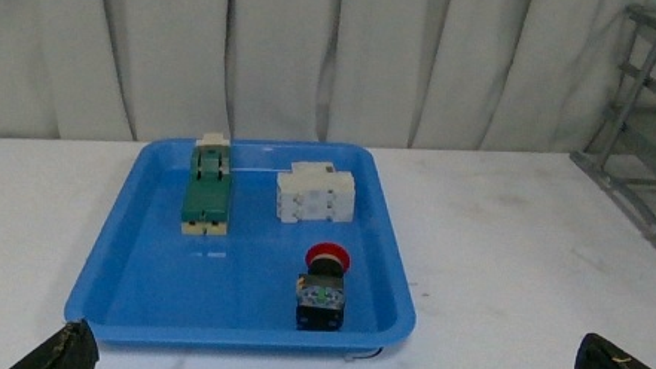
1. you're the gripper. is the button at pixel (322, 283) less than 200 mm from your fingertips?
No.
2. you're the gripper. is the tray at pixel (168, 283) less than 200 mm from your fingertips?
No.
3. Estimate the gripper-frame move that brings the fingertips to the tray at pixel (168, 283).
Left: 98 mm / down: 249 mm / forward: 336 mm.
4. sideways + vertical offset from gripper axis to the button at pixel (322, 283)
Right: 31 mm / down: 219 mm.
